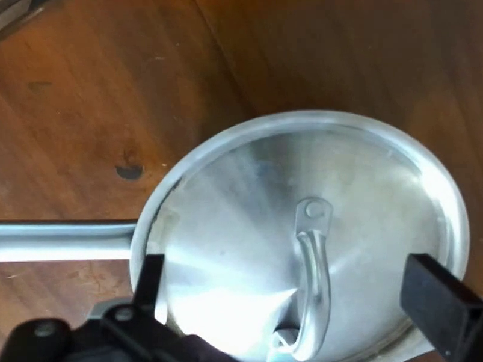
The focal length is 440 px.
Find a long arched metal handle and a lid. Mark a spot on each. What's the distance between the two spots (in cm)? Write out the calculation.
Long arched metal handle: pixel (298, 341), depth ≈ 22.8 cm
Lid: pixel (311, 196), depth ≈ 23.0 cm
Difference in the image plane ≈ 7.6 cm
Depth difference = 23.0 − 22.8 = 0.2 cm
Total distance = √(difference in the image plane² + depth difference²) = √(7.6² + 0.2²) = 7.6 cm
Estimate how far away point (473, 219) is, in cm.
33.6
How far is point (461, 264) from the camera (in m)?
0.248
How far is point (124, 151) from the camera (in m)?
0.317
